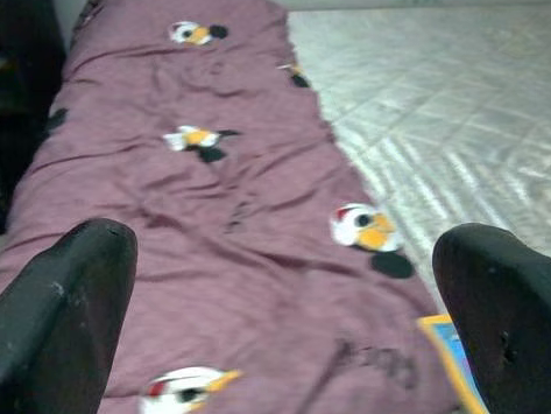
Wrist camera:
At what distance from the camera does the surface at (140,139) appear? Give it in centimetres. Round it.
about 75 centimetres
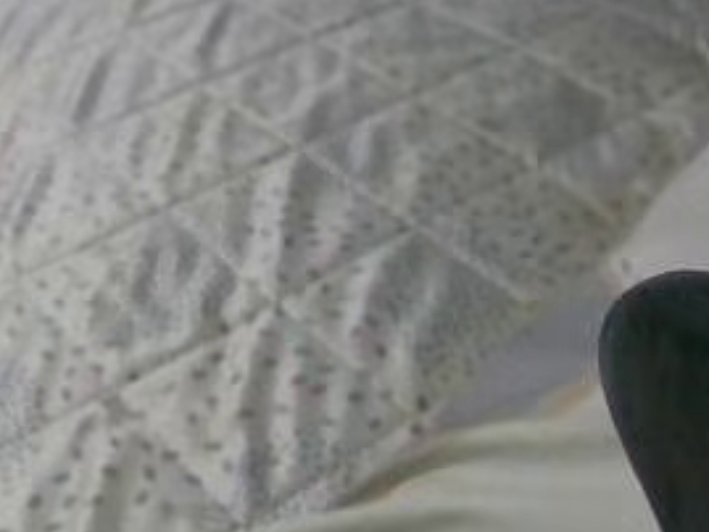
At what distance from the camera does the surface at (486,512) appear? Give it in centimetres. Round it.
about 34 centimetres
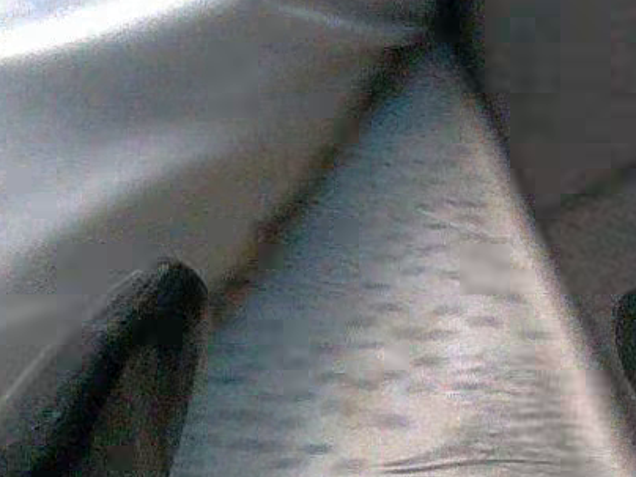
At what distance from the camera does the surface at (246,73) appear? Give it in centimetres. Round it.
about 26 centimetres
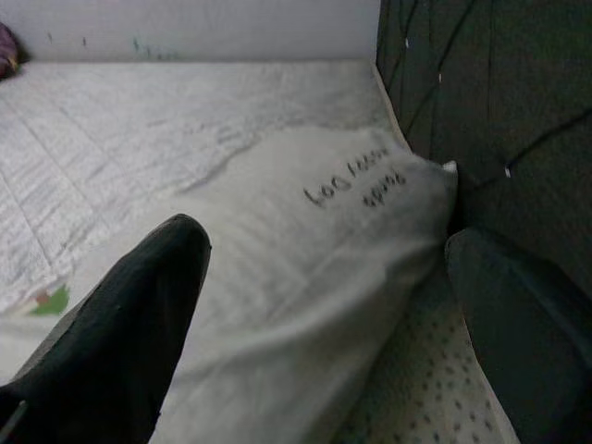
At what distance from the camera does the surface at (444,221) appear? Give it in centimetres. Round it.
about 49 centimetres
